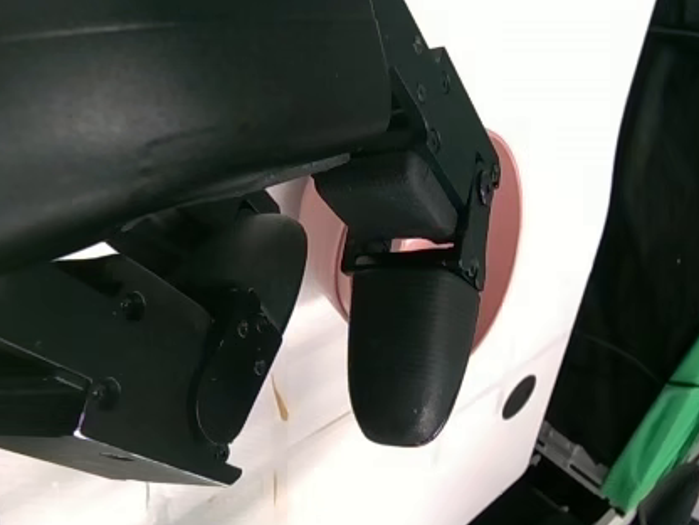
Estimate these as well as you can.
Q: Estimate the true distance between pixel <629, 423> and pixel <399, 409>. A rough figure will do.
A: Pixel <629, 423> and pixel <399, 409> are 42 inches apart.
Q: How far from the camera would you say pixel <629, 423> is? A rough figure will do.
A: Measured from the camera, pixel <629, 423> is 42 inches away.
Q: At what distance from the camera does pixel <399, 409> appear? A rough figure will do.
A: In camera coordinates, pixel <399, 409> has a depth of 5 inches.
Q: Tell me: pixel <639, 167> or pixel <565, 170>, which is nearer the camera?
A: Comparing pixel <639, 167> with pixel <565, 170>, the nearer to the camera is pixel <565, 170>.
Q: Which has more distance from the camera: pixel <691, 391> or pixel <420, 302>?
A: Comparing how far pixel <420, 302> and pixel <691, 391> are from the camera, the farther is pixel <691, 391>.
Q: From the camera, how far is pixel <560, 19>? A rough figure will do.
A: The camera is separated from pixel <560, 19> by 17 inches.
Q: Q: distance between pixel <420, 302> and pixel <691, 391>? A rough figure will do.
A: The segment joining pixel <420, 302> and pixel <691, 391> has a length of 40 inches.
